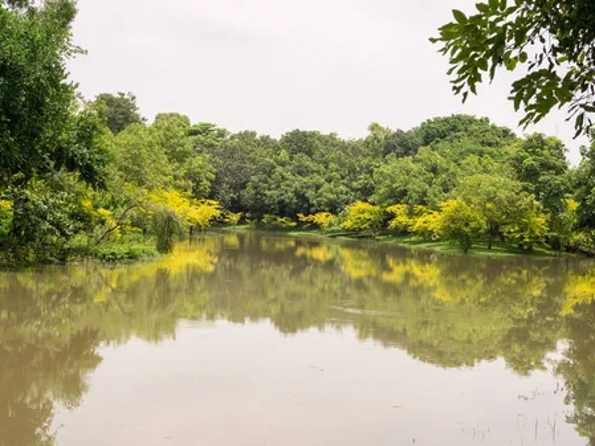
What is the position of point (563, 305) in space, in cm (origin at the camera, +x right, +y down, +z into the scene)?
(688, 212, 1651)

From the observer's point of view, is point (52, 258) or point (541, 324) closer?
point (541, 324)

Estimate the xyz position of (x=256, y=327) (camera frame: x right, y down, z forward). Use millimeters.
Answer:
(-789, 2012, 12282)

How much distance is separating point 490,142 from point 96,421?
57.2 metres

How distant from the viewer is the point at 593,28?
3.59m

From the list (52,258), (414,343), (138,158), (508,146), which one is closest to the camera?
(414,343)

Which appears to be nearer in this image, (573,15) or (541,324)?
(573,15)

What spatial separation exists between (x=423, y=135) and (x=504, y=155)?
22931 millimetres

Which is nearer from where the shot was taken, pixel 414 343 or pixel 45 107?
pixel 414 343

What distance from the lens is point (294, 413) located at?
22.8 feet

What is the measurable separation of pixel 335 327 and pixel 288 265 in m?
13.5

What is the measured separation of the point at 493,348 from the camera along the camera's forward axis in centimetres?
1102

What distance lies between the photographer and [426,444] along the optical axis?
623 cm

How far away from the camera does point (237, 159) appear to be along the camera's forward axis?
6551 cm

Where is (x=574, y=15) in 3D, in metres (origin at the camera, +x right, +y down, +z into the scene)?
(1.55, -1.16, 3.57)

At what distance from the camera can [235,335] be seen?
1136 centimetres

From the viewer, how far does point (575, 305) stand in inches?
651

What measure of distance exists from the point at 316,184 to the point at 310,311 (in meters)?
45.6

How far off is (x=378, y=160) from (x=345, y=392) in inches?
2159

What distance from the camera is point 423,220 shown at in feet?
140

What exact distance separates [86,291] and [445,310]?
864 centimetres

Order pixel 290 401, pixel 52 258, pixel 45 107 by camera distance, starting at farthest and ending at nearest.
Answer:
pixel 52 258 → pixel 45 107 → pixel 290 401

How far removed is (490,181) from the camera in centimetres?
3658
